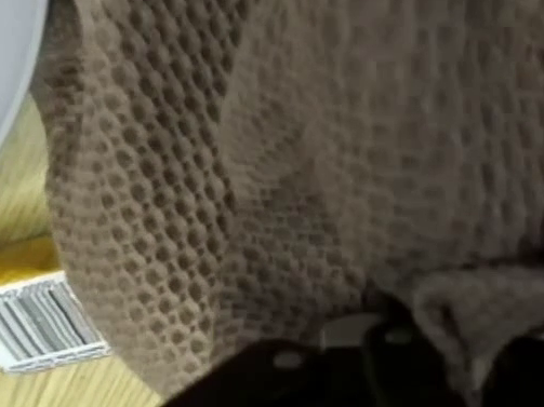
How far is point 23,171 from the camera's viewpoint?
0.237 meters

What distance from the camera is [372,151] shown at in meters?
0.134

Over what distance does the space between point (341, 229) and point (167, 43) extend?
55mm

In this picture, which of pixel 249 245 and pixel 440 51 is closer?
pixel 440 51

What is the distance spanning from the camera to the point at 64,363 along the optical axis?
0.810 feet

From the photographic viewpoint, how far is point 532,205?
5.16 inches

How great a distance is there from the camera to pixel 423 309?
12.9 centimetres

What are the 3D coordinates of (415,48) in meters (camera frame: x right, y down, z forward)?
(0.023, -0.025, 0.129)

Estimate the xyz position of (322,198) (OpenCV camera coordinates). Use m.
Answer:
(0.010, -0.001, 0.148)

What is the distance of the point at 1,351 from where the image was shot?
0.245 meters

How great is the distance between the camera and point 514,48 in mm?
130

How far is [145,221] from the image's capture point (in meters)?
0.167

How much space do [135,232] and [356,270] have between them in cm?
5.1

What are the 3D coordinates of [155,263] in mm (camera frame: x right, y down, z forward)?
(-25, 13, 168)

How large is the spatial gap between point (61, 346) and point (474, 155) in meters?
0.156

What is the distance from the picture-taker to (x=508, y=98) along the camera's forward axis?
13.0 centimetres

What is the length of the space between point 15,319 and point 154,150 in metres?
0.099

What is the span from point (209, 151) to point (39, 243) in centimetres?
10.1

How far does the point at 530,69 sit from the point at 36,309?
0.532 ft
